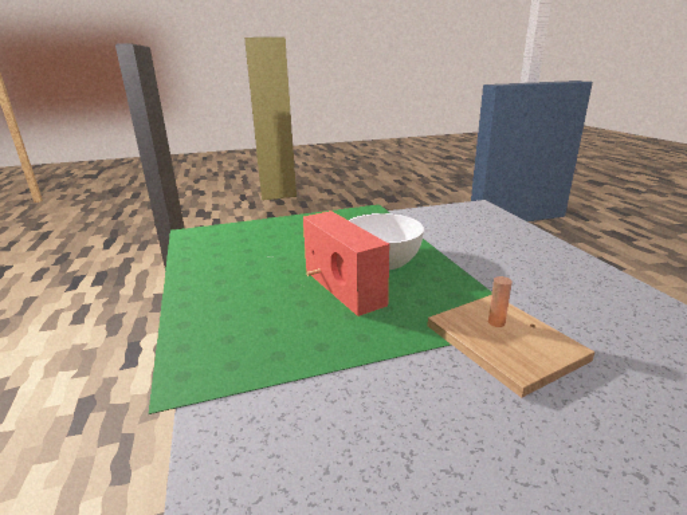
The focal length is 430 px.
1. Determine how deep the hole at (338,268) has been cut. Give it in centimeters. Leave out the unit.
0.7
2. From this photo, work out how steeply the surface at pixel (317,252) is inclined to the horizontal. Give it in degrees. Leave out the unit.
90
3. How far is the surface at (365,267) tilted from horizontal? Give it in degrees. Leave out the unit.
90
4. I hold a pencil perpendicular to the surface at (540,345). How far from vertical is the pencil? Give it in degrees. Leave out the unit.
0
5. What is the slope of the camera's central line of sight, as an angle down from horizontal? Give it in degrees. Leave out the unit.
25
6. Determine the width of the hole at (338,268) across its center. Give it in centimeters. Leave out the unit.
3.6
